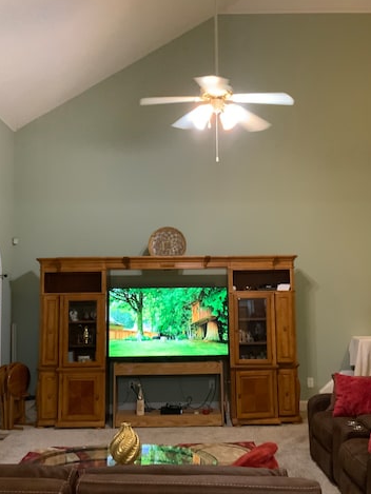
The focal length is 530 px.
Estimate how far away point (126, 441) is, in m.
3.44
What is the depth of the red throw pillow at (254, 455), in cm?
252.1
